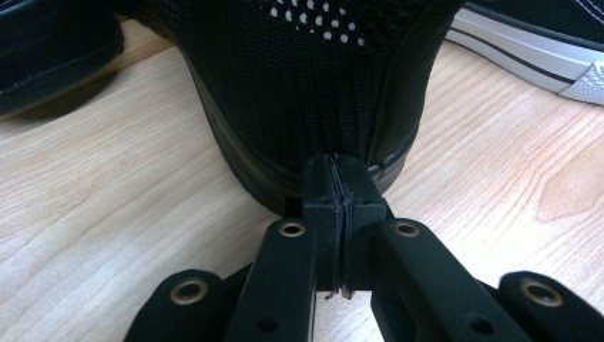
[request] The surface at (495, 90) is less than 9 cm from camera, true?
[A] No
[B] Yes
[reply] A
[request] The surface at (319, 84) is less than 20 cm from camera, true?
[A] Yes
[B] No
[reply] A
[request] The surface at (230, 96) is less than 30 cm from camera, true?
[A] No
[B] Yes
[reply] B
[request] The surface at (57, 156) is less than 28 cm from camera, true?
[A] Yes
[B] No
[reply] A
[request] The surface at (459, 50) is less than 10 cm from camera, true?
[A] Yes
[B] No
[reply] B
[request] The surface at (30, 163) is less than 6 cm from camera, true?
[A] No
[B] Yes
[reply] A
